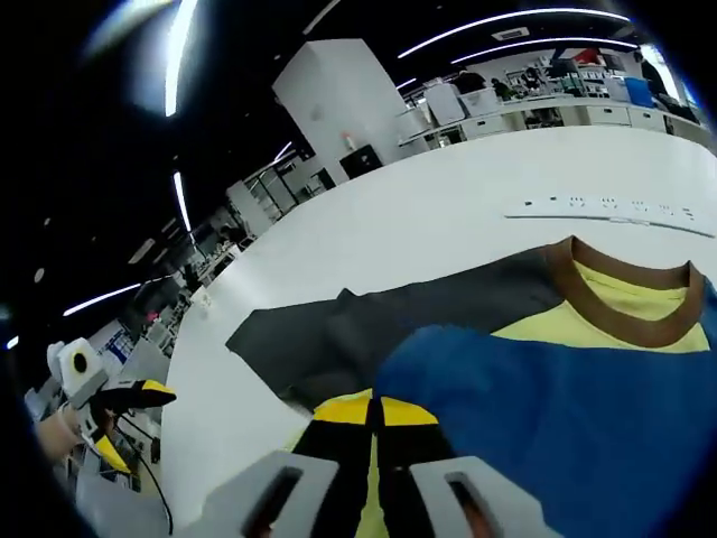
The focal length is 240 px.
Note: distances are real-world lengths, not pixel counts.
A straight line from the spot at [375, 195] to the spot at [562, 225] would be 49.6 cm long.
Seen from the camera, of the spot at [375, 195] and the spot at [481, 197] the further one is the spot at [375, 195].
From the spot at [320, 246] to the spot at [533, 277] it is 41.2 cm.
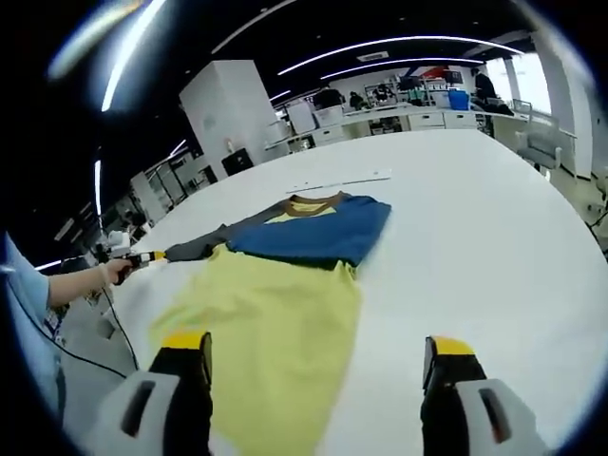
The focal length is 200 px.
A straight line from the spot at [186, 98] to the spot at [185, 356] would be 378.7 cm long.
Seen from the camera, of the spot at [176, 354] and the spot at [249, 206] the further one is the spot at [249, 206].
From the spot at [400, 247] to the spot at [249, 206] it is 47.4 cm.
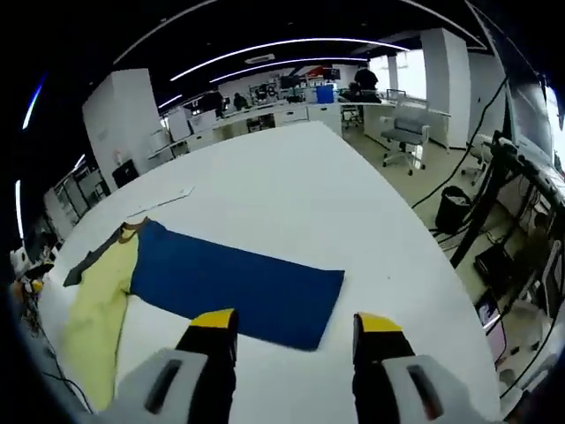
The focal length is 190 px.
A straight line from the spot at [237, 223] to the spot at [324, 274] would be 17.3 cm long.
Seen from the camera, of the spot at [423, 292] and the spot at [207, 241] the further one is the spot at [207, 241].
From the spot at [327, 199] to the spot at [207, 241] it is 21.0 cm.
